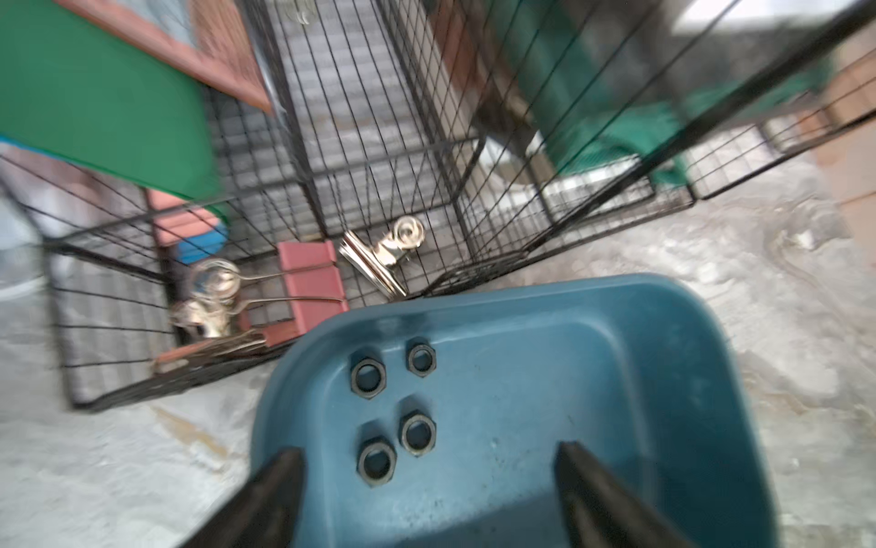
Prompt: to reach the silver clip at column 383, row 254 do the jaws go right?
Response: no

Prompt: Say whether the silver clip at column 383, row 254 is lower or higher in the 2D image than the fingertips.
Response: higher

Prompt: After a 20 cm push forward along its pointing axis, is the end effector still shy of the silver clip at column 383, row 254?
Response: no

